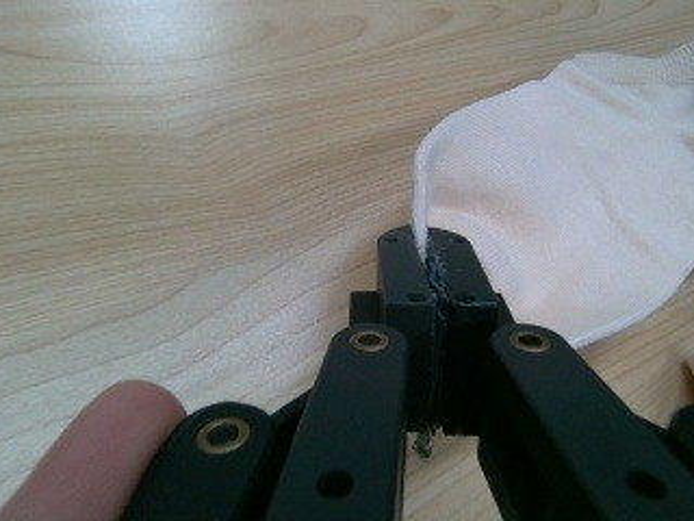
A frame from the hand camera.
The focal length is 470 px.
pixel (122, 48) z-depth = 16.1 cm.
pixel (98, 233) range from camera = 13.0 cm.
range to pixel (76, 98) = 14.8 cm.
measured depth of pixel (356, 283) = 14.4 cm.
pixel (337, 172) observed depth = 16.2 cm.
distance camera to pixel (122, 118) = 14.9 cm.
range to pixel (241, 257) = 13.8 cm.
